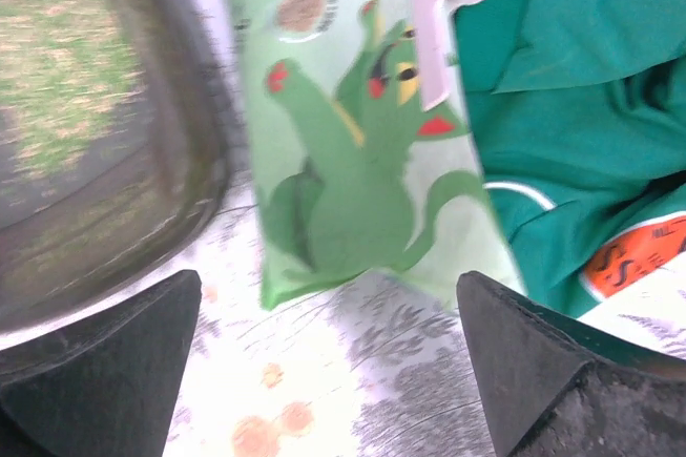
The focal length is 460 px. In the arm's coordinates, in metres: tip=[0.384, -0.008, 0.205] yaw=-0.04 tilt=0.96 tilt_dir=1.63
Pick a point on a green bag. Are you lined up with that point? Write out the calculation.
Green bag: at (371, 192)
Spot straight below the gripper: (364, 269)
Offset right in the image ~ 0.005 m
Offset up in the image ~ 0.049 m
Image right, in the arm's axes = (cos(yaw), sin(yaw)) = (cos(-0.04), sin(-0.04)) = (0.999, -0.040)
Image up, in the arm's axes = (-sin(yaw), cos(yaw)) = (0.040, 0.999)
Move = offset right * image right + offset up * image up = 0.005 * (0.999, -0.040) + 0.049 * (0.040, 0.999) = (0.007, 0.049) m
Target = tip + move = (0.384, -0.008) + (0.007, 0.049) = (0.391, 0.041) m
Length of the move = sqrt(0.007**2 + 0.049**2) = 0.049 m
Lined up (within 0.02 m)? 0.049 >= 0.02, so no
